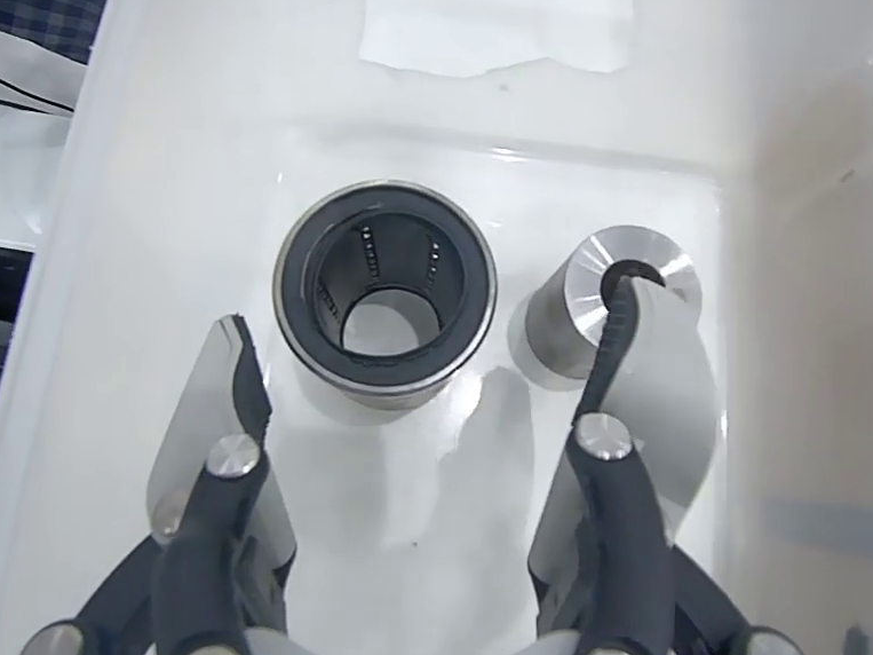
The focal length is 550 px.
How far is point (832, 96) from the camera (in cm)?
15.0
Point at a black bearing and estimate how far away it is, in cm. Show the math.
Position in the image: (381, 236)
Opposite edges: (290, 231), (478, 346)
Apparent size = sqrt((478 - 290)^2 + (346 - 231)^2) = 220 px
Physical size: about 5.0 cm
Distance from the camera = focal length * physical size / apparent size = 550 * 5.0 / 220 = 12.5 cm
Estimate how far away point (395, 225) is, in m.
0.133
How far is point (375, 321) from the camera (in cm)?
18.6
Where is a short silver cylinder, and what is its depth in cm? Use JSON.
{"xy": [564, 312], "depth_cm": 14.8}
